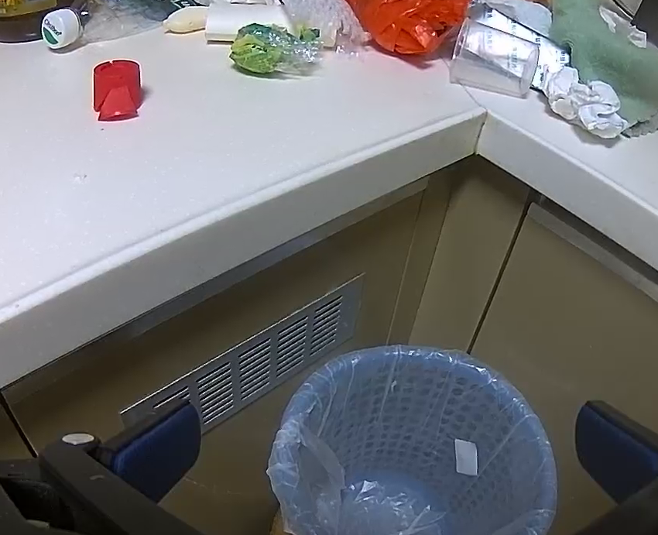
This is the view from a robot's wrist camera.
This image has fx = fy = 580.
> How far away from the viewer does the orange plastic bag near <405, 12> sit, in millimetres? Number only.
438
> Where along the depth axis is point <368, 31>, counting from the camera, in millimetres? Number only.
463
> From the white L-shaped table near <219, 178>, how far is the wrapped green vegetable scrap near <273, 50>, in millimetres? Number only.
139
> Given point <158, 397> and the white L-shaped table near <219, 178>, return the one closer to the camera.
white L-shaped table near <219, 178>
> Depth to the red bottle cap near <118, 87>, please. I need it in millimetres. Number only.
343
> Can you tell if the pale blue perforated waste basket near <414, 457> is more than 270 mm away from the camera? Reply YES or NO.
YES
